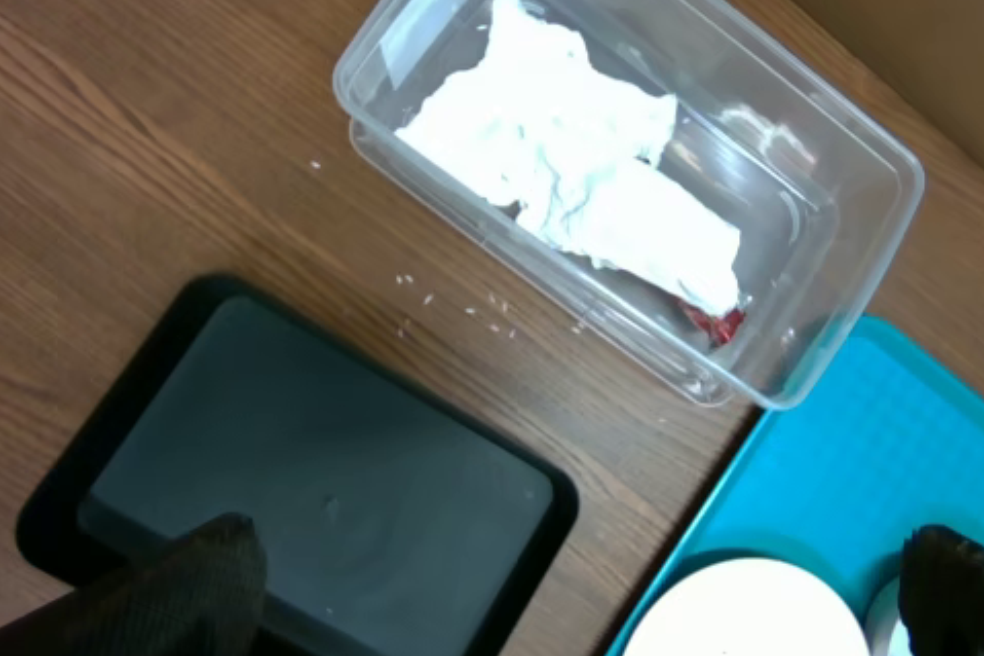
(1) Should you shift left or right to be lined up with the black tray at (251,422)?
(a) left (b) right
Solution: a
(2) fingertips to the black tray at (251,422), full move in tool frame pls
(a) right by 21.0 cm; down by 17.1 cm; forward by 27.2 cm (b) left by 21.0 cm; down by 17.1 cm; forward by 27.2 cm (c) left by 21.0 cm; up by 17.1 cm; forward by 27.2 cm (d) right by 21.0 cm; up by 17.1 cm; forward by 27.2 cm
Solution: b
